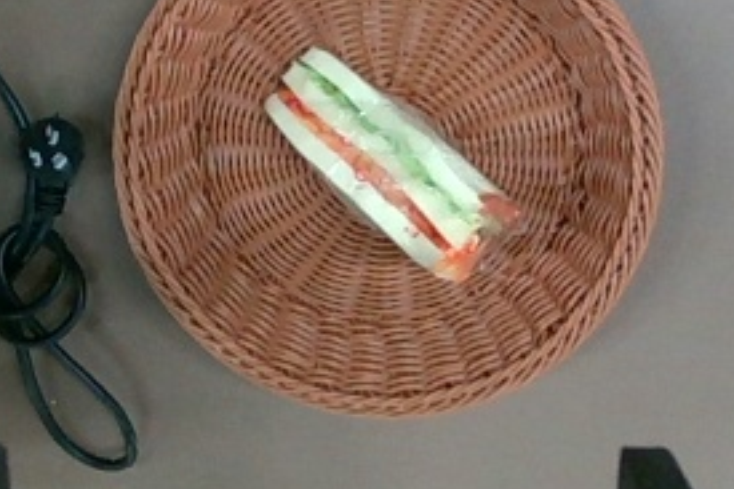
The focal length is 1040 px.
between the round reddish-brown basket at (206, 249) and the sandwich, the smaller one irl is the sandwich.
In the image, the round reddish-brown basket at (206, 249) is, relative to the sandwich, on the left.
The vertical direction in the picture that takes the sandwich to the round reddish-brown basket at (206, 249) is down.
